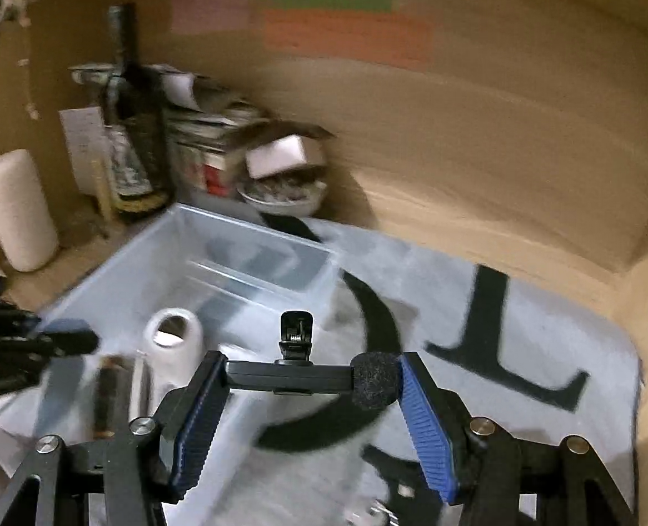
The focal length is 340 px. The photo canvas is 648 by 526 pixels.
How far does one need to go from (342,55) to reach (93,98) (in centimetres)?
37.2

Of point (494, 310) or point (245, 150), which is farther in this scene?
point (245, 150)

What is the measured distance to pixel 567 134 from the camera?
11.31 inches

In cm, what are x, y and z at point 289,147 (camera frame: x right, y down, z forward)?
(-3.8, -13.1, 37.2)

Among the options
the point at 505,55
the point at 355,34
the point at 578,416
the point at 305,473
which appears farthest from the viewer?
the point at 355,34

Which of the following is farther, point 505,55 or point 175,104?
point 175,104

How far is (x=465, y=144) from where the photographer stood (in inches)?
13.87

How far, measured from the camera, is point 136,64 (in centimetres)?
27.8

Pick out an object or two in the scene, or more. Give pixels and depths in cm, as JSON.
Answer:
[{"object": "bin", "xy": [230, 286], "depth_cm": 32.0}, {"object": "black clip-on microphone", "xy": [296, 374], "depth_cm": 11.9}]

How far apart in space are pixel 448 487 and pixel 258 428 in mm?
183

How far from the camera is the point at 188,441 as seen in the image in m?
0.072

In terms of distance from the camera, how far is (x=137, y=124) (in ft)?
0.978

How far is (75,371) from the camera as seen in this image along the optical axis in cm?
22.5

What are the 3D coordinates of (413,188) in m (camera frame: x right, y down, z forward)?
(0.112, -0.094, 0.411)

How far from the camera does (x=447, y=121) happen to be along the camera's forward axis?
348 mm

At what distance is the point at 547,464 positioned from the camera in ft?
0.201

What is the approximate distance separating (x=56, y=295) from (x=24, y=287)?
69mm

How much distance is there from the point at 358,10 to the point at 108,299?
387mm
